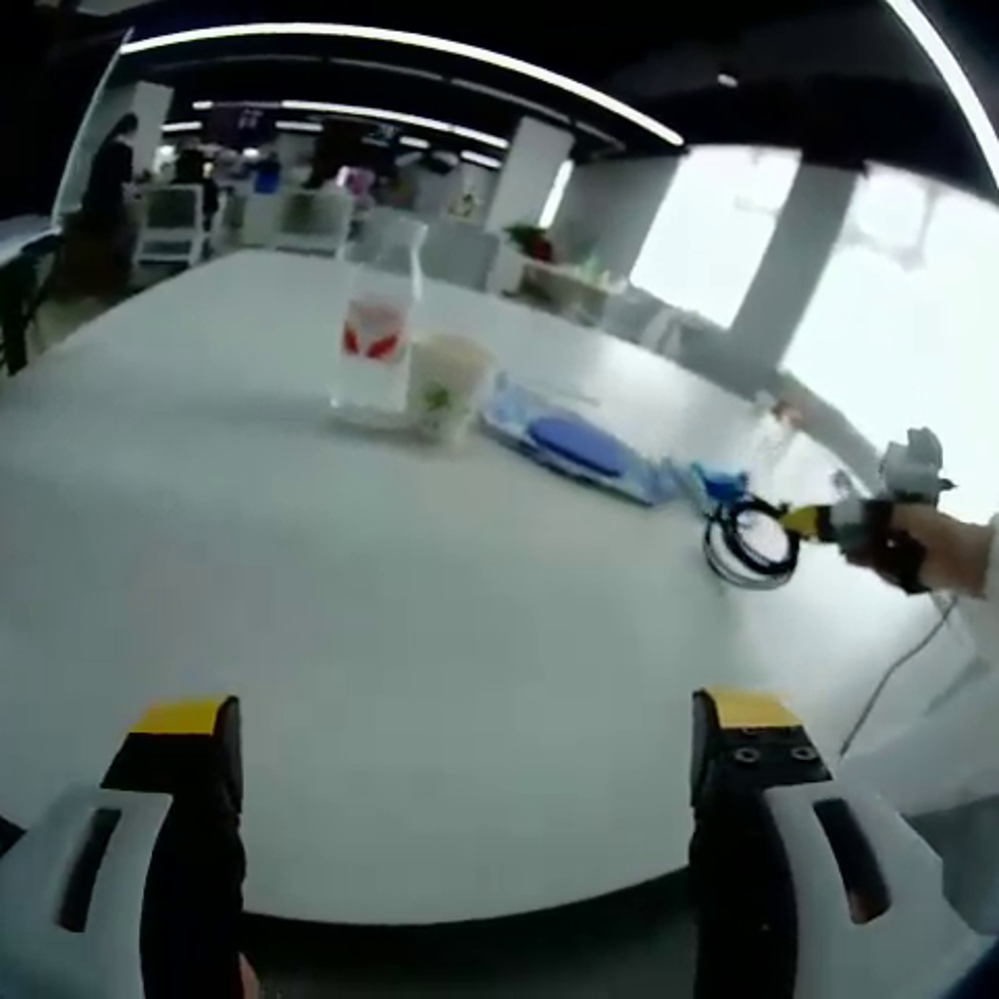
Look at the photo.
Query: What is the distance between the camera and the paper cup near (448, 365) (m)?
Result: 0.334 metres
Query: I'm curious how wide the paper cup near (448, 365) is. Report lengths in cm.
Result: 6.5 centimetres
